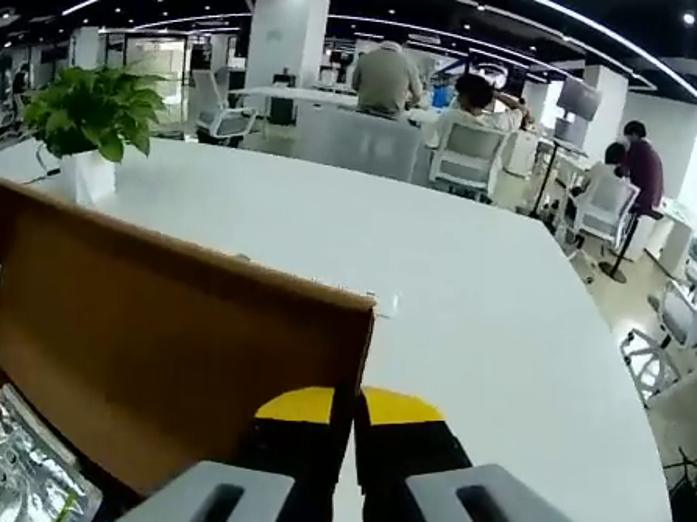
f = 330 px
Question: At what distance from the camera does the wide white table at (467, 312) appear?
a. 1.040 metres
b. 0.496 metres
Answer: b.

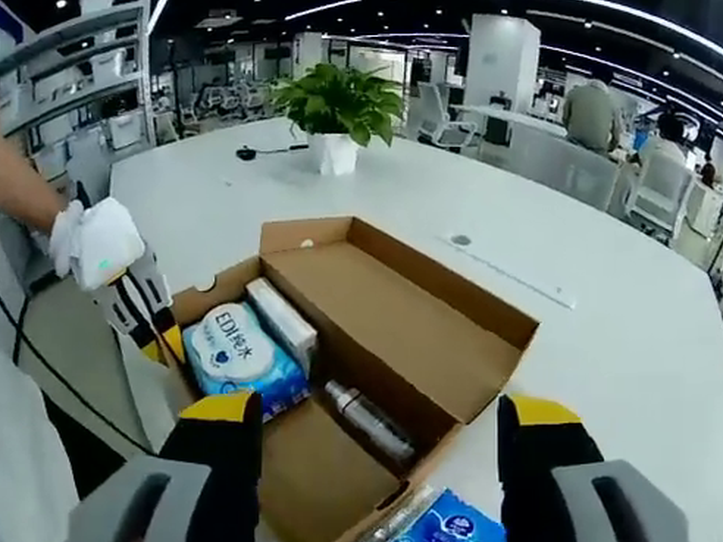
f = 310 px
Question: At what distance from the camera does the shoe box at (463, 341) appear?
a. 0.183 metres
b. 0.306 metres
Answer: b.

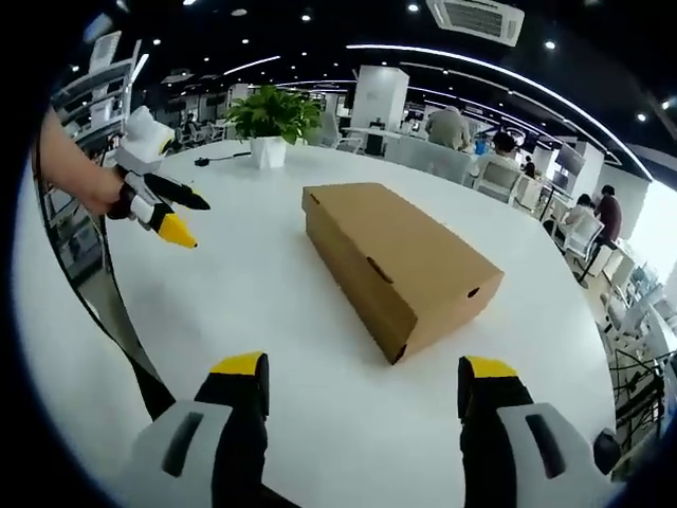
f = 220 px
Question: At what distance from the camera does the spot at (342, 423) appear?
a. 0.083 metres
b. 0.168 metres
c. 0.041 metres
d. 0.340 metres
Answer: b.

